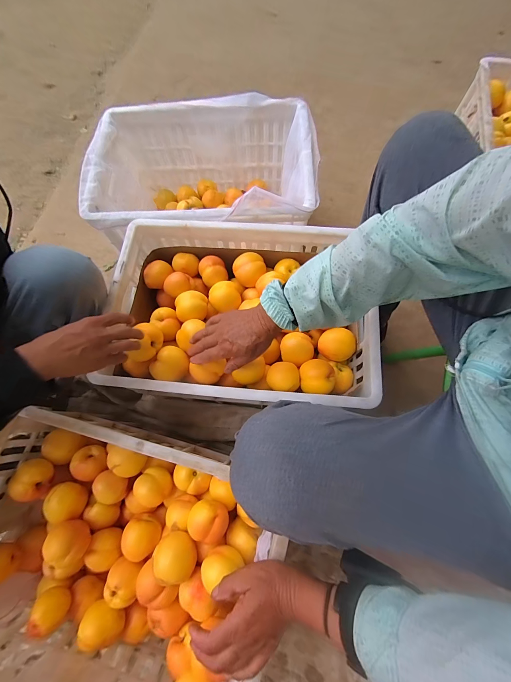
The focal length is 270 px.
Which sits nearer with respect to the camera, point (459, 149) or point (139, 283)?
point (459, 149)

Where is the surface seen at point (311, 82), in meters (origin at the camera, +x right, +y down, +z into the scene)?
(0.234, -1.089, 1.160)

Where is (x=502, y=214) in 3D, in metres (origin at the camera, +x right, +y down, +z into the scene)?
(0.203, -0.103, 0.225)

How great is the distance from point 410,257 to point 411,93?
4.302 ft

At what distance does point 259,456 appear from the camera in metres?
0.256

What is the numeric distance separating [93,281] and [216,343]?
23.5 centimetres

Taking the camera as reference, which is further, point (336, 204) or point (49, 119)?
point (49, 119)

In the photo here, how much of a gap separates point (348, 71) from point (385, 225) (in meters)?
1.365

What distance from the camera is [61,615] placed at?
0.442 meters

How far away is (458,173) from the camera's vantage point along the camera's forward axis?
264mm

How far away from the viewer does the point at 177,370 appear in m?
0.520

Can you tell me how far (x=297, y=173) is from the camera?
63.5 cm

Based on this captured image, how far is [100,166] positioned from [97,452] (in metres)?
0.618

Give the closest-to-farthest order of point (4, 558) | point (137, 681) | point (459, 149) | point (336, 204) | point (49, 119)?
point (459, 149) → point (137, 681) → point (4, 558) → point (336, 204) → point (49, 119)

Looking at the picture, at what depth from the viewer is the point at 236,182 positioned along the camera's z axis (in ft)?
2.861

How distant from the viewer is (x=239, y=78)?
3.792 feet

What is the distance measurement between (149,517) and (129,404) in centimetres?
31.0

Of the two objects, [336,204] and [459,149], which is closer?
[459,149]

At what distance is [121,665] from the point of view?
43.3 centimetres

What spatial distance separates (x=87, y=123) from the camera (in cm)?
115.6

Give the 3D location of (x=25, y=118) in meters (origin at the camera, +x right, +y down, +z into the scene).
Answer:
(-0.966, -0.933, 1.153)

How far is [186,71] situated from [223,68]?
15.6 centimetres

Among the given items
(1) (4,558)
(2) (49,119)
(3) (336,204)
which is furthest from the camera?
(2) (49,119)
